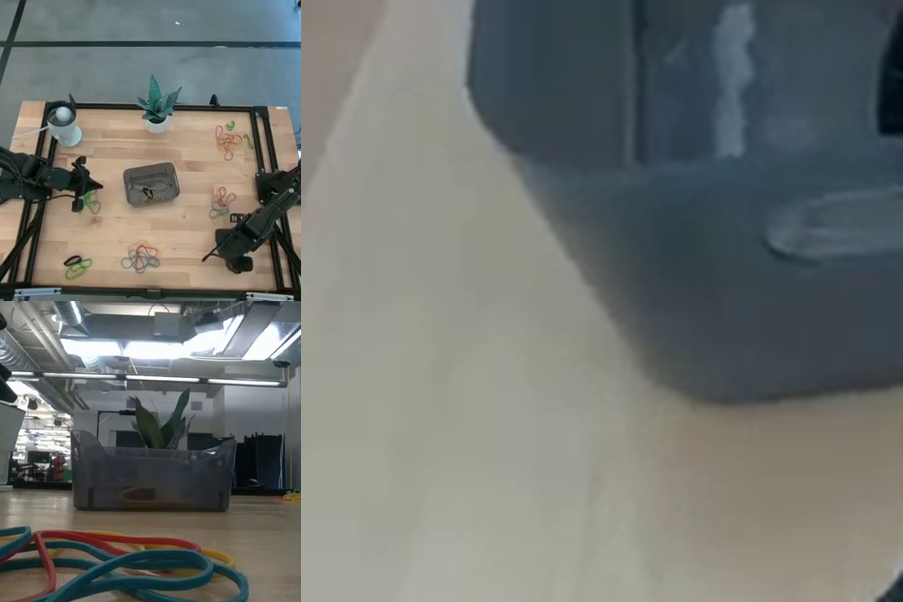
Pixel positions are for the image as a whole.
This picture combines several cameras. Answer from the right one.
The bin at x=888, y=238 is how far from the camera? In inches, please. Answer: 8.3 in
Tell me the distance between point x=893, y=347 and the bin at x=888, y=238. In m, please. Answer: 0.034 m
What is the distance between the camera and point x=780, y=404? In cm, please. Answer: 25.5 cm
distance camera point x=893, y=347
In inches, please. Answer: 9.4 in
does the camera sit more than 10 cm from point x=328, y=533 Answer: Yep
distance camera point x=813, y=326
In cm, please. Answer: 23.2 cm
